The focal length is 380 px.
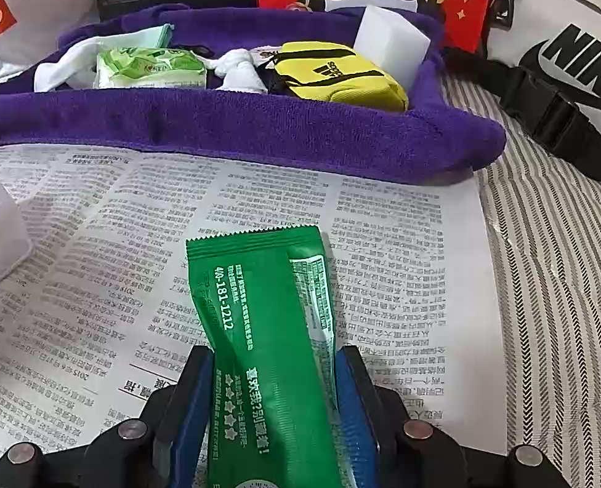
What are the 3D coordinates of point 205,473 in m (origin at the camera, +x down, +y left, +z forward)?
(0.067, 0.027, 0.094)

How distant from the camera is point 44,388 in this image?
107 mm

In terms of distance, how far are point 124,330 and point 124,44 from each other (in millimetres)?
268

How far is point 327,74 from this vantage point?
0.746 ft

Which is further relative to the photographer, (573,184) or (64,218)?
(573,184)

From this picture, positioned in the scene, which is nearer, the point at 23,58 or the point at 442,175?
the point at 442,175

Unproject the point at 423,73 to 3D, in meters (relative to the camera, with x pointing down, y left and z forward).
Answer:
(-0.115, -0.084, 0.228)

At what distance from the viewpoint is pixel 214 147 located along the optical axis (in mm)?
200

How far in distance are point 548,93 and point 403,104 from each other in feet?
0.466

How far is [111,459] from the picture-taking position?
0.196ft

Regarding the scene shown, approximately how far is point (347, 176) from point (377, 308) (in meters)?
0.082

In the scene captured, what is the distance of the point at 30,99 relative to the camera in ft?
0.662

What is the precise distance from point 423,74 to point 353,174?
0.327ft

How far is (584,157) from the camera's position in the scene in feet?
0.742

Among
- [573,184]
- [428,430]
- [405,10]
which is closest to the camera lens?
[428,430]

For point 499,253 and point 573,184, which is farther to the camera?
point 573,184

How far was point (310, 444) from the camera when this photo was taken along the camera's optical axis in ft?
0.325

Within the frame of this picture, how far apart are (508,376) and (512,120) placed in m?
0.234

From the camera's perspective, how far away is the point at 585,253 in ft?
0.551

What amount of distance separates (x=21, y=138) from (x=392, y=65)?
11.01 inches

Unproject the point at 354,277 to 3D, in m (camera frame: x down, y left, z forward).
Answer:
(0.013, -0.021, 0.149)

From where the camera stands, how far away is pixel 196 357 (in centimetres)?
10.3

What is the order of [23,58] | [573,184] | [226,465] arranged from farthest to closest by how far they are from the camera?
[23,58], [573,184], [226,465]
